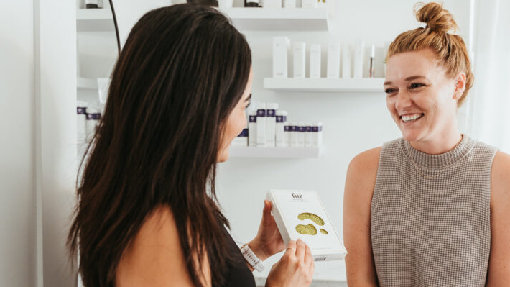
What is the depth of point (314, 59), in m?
2.393
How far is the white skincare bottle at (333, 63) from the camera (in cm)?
238.7
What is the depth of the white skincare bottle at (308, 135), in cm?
237.7
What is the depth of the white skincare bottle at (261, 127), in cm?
234.2
